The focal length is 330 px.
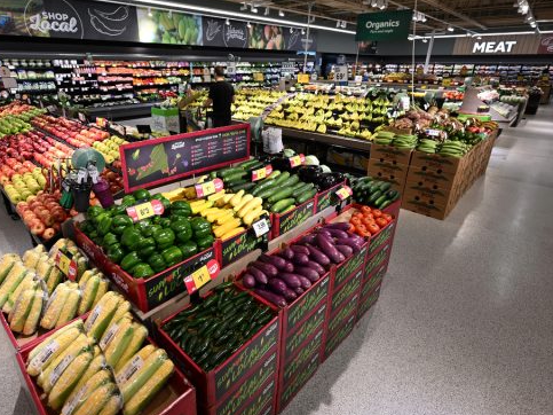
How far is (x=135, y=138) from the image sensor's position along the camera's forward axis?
3.97 metres

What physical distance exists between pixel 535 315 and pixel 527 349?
0.52 m

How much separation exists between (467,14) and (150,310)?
21655mm

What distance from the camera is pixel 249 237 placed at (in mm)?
2224

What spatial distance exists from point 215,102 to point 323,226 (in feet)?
12.2

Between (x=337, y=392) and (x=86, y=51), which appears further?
(x=86, y=51)

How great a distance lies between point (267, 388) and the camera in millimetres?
1978

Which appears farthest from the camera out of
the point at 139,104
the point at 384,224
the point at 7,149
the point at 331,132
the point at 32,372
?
the point at 139,104

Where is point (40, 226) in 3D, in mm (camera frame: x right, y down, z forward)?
(-1860, 148, 2440)

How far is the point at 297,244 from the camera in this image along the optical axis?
7.98 ft

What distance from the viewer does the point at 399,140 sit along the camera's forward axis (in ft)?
17.2

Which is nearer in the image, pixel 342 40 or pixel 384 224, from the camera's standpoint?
pixel 384 224

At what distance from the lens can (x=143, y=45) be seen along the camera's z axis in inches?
469

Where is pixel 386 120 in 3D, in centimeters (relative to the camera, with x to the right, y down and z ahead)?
(196, -159, 615)

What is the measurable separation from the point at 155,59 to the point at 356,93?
814 centimetres

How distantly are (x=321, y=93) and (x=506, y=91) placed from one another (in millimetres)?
9545

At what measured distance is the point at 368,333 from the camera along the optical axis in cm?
301

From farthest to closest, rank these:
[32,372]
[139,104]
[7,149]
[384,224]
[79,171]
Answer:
1. [139,104]
2. [7,149]
3. [384,224]
4. [79,171]
5. [32,372]

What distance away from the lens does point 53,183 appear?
2930mm

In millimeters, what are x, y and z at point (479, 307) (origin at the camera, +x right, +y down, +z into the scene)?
(1876, 923, 3406)

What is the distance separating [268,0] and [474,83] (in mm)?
7121

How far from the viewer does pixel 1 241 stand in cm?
385

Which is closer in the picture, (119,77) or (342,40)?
(119,77)
